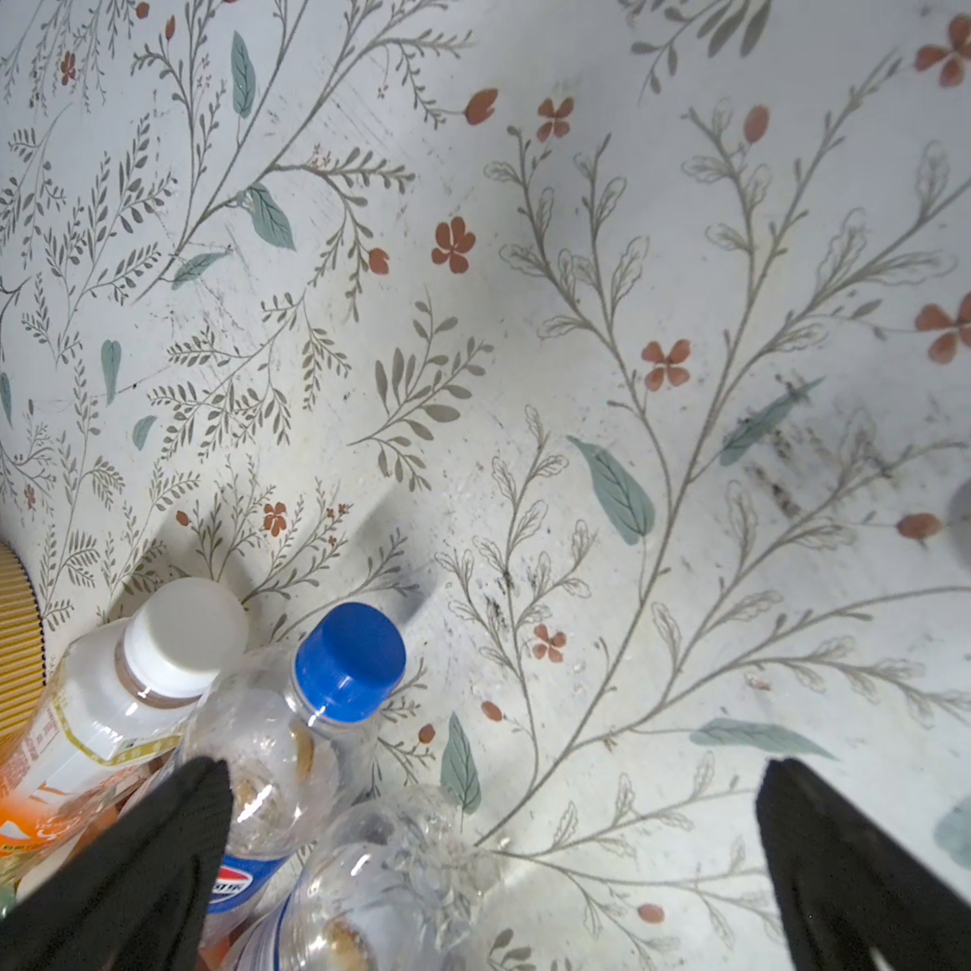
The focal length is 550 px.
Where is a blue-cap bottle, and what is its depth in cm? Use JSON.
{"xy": [347, 659], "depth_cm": 16.1}
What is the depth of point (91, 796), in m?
0.243
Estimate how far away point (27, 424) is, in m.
0.326
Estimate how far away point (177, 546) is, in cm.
26.4
